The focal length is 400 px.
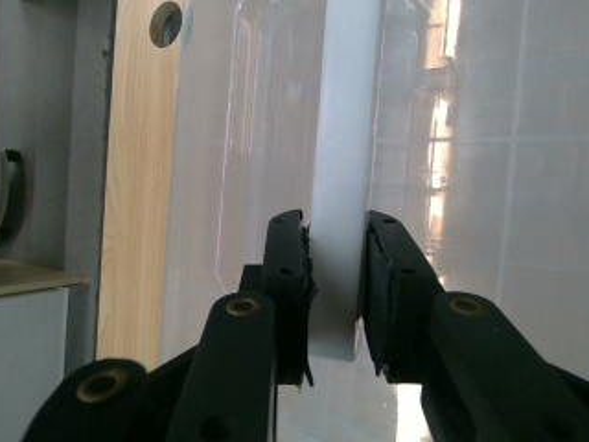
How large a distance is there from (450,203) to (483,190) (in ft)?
0.076

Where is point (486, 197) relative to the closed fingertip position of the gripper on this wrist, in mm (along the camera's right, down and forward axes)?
(124, -23, 162)

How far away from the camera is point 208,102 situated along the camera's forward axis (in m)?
0.395

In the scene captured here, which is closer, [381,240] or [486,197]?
[381,240]

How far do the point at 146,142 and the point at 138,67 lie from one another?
0.292ft

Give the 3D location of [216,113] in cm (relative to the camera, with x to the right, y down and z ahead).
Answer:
(-7.7, -10.5, 38.9)

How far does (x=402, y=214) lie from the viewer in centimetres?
30.4

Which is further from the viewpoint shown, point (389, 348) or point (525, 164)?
point (525, 164)

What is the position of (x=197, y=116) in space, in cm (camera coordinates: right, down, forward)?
(-9.8, -10.5, 40.3)

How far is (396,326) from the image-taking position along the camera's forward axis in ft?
0.266

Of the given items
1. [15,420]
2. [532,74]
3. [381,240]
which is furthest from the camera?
[15,420]

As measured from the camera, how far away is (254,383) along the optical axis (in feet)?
0.182

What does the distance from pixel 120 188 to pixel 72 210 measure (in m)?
1.233

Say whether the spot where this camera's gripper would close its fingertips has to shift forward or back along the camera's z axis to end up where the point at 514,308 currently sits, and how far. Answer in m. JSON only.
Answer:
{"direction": "forward", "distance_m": 0.154}

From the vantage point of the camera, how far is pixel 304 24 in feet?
1.110

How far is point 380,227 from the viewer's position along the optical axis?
10.2 cm

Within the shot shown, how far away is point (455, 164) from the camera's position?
0.935ft

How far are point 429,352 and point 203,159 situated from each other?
0.354m

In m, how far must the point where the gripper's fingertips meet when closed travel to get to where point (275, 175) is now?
0.248

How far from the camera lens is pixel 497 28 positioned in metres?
0.272

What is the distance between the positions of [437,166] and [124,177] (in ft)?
1.142

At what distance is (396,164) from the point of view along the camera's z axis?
30.6 centimetres

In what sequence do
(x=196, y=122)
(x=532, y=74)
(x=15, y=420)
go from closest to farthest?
(x=532, y=74) → (x=196, y=122) → (x=15, y=420)

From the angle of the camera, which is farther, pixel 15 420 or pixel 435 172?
pixel 15 420

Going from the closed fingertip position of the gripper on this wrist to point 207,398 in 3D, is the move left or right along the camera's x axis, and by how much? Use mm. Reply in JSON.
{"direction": "left", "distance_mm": 20}

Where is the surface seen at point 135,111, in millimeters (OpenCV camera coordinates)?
(-183, -126, 456)

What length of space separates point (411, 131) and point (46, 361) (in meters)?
1.521
